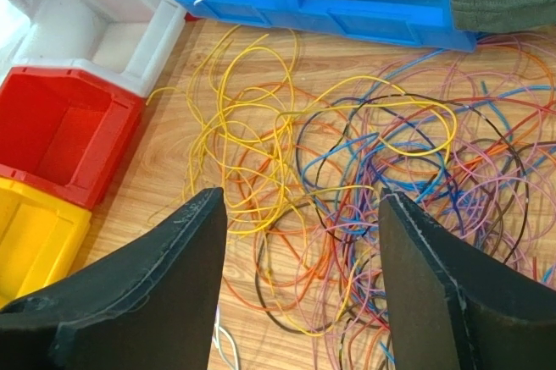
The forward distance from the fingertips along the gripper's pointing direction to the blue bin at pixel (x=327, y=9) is 10.6 in.
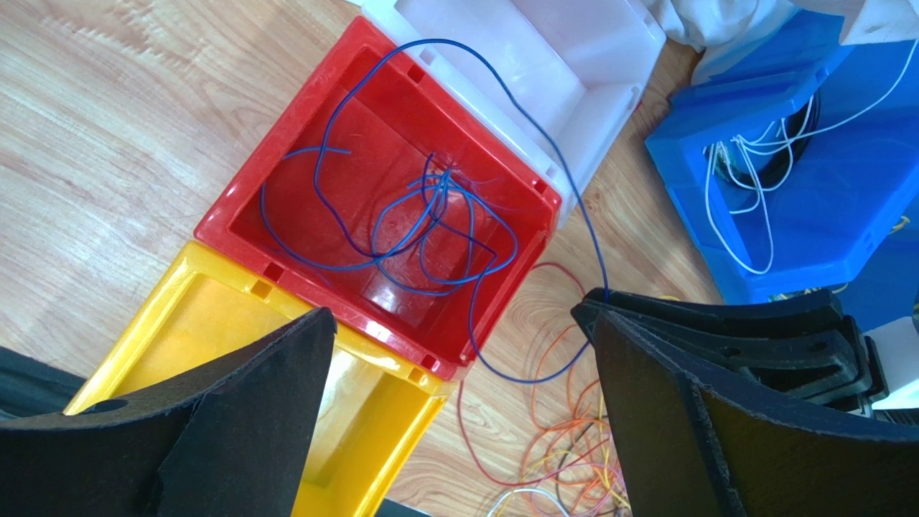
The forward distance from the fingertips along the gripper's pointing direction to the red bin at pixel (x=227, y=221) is 2.1 in.
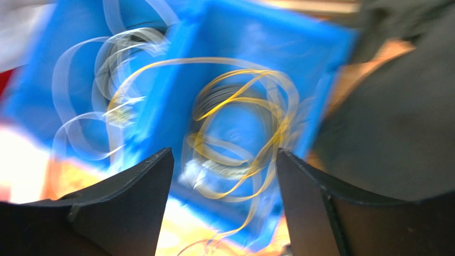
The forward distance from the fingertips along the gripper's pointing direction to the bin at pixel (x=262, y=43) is 6.3 in.
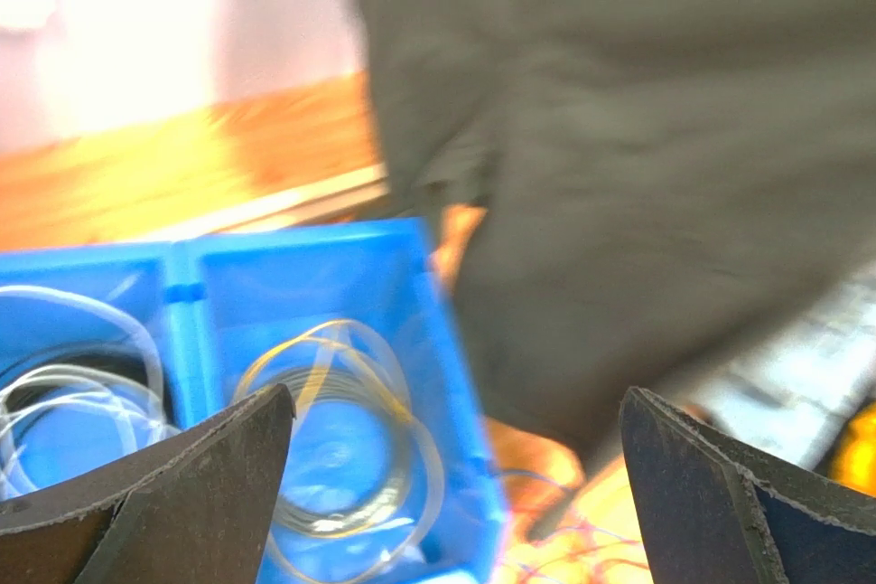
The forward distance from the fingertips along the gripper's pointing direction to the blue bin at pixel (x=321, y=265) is 8.1 in.
